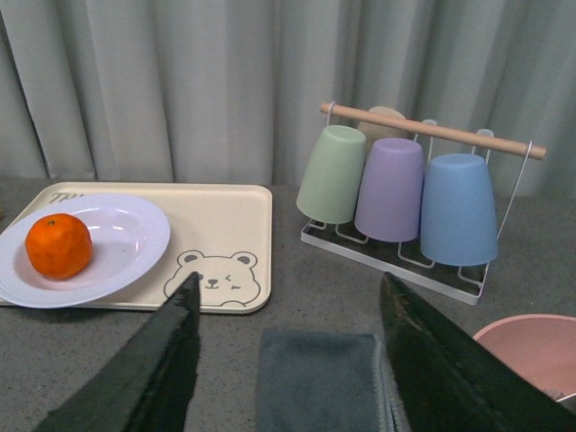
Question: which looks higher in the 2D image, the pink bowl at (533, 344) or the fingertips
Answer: The fingertips are higher in the 2D image.

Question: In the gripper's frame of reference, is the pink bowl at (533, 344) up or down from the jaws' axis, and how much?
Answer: It's 20.5 cm down in the gripper's frame.

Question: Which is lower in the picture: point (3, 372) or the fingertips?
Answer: In the picture, point (3, 372) appears lower than the fingertips.

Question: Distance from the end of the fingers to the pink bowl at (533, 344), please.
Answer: That's about 33.8 cm.

